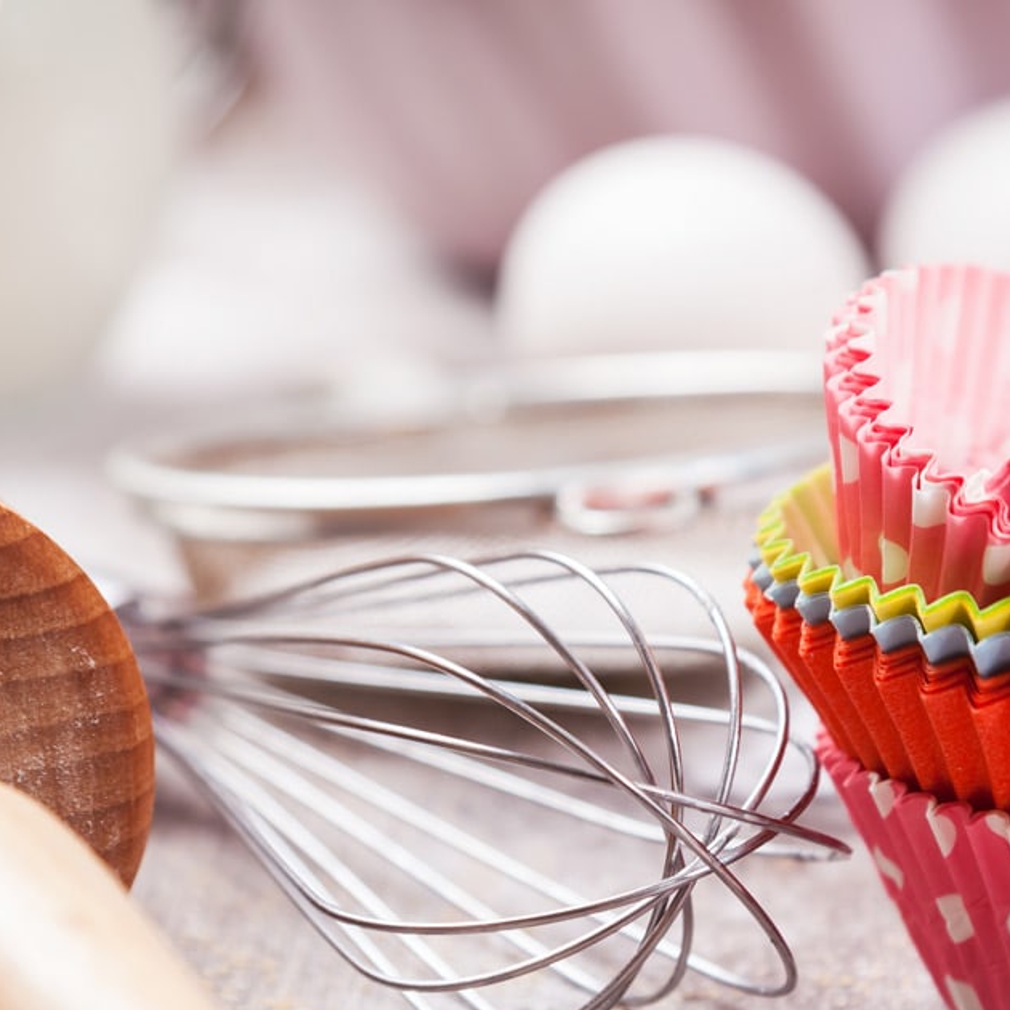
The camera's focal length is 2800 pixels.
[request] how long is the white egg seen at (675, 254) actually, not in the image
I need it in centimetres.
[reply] ~5.9 cm.
